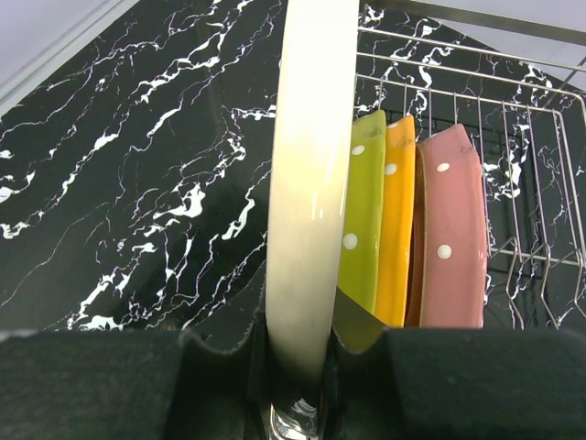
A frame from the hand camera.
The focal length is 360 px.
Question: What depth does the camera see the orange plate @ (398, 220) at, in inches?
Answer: 6.6

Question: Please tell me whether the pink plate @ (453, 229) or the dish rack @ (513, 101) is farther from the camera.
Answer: dish rack

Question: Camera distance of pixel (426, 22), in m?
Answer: 0.500

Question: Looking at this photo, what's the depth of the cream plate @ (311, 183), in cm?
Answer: 7.5

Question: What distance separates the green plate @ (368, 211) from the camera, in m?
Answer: 0.170

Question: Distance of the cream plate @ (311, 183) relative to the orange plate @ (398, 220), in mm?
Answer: 103

